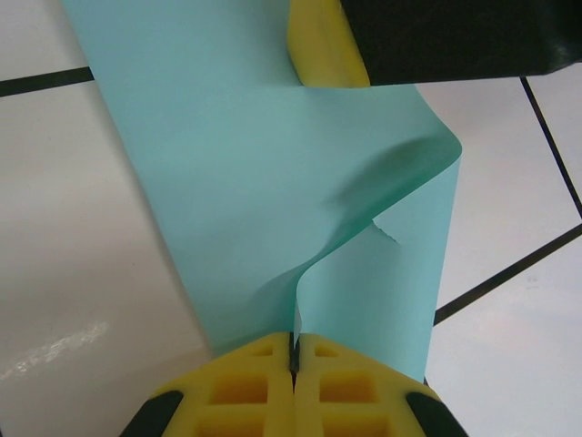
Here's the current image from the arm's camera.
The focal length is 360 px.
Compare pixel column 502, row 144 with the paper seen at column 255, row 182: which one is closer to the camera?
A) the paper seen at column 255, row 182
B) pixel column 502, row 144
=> A
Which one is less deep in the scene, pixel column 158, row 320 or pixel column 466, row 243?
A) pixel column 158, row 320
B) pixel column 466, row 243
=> A
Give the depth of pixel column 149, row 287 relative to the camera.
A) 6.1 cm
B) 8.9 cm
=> B
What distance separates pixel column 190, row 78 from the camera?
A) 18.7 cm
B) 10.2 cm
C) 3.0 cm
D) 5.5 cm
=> B
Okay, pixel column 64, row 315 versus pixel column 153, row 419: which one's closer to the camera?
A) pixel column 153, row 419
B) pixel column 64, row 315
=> A
